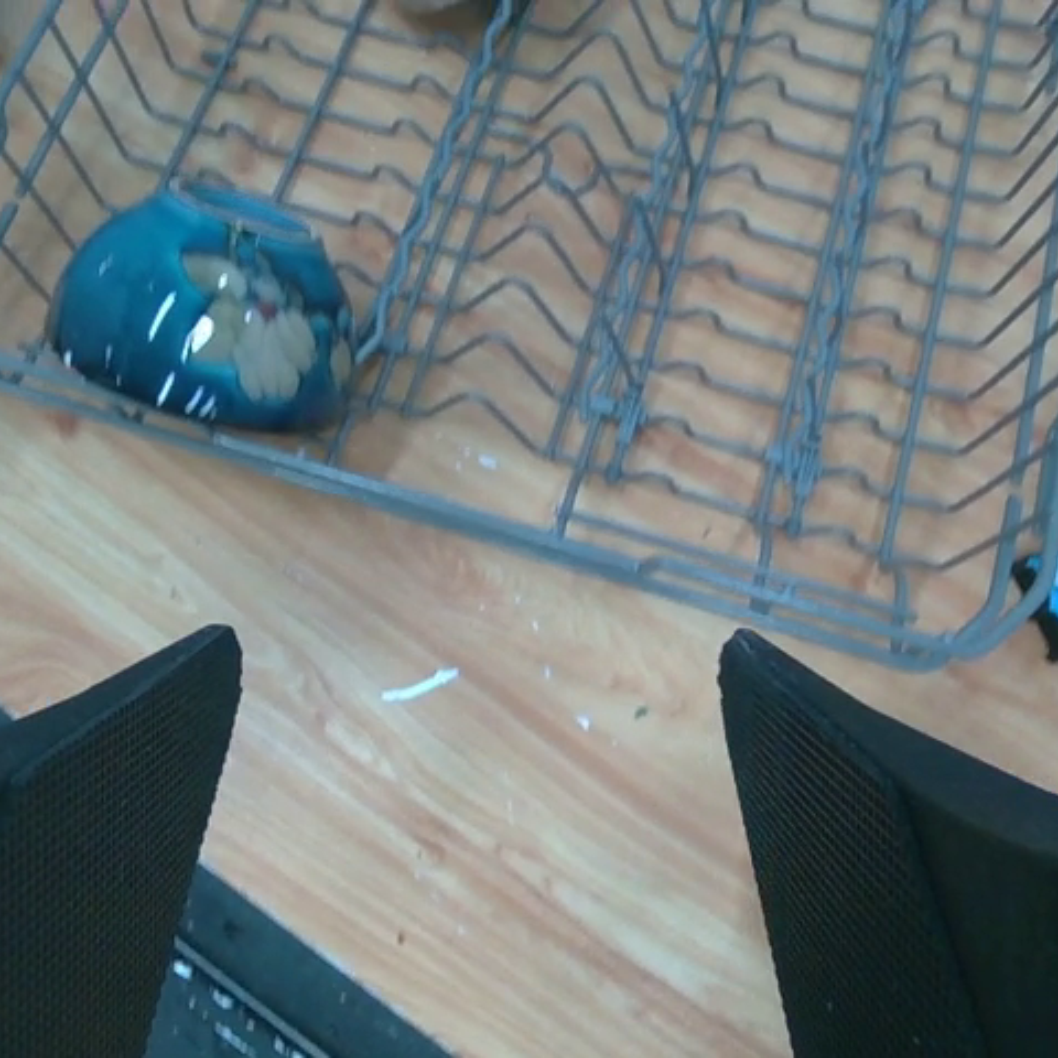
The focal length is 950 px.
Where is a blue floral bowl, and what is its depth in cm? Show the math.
Location: (201, 318)
Opposite edges: (66, 268), (352, 339)
Size in pixels = sqrt((352 - 66)**2 + (339 - 268)**2) = 295 px
Real size ~ 10.8 cm
Distance = focal length * real size / size in pixels = 950 * 10.8 / 295 = 34.8 cm
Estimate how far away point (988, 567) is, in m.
0.43
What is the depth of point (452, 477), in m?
0.44
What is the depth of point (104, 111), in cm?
47.1
